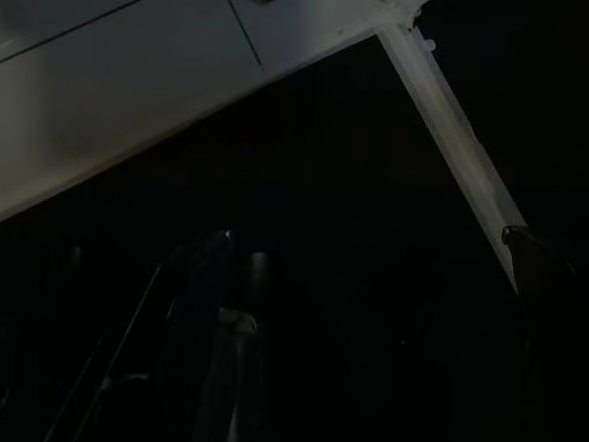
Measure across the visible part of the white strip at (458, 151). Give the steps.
True size ~ 5.7 cm
Edges: (445, 159), (478, 141)
Size in the image = sqrt((478 - 445)**2 + (159 - 141)**2) = 38 px
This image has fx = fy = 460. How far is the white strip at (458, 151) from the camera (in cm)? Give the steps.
Distance from the camera = focal length * true size / size in the image = 460 * 5.7 / 38 = 69.0 cm
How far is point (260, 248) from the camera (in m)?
0.68
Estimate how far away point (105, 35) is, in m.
0.68
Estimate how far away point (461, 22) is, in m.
0.71
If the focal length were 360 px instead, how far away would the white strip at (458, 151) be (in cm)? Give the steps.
Distance from the camera = focal length * true size / size in the image = 360 * 5.7 / 38 = 54.0 cm
